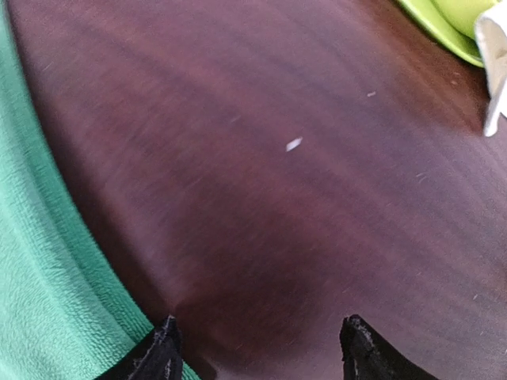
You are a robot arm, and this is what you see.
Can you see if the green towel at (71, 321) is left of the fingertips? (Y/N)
Y.

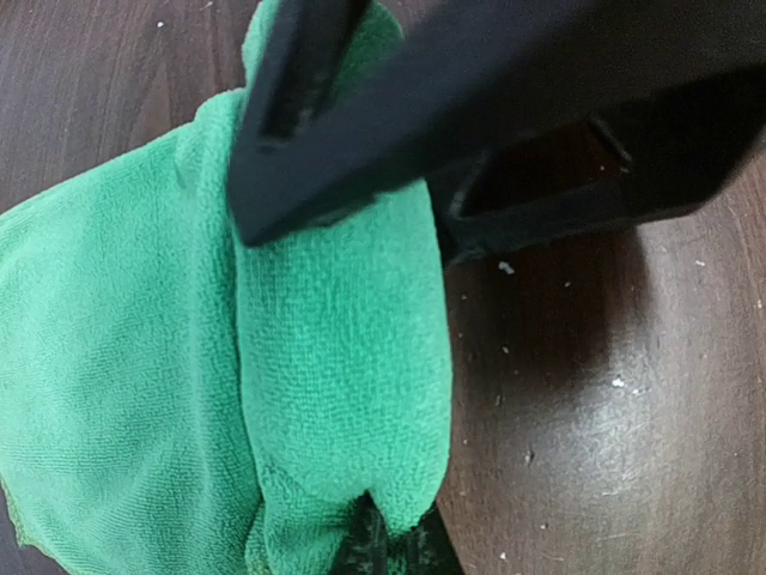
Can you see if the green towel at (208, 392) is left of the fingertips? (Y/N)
Y.

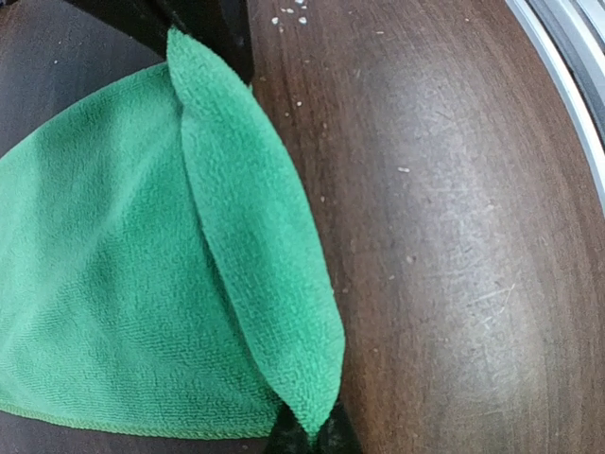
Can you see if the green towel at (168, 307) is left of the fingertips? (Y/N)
Y.

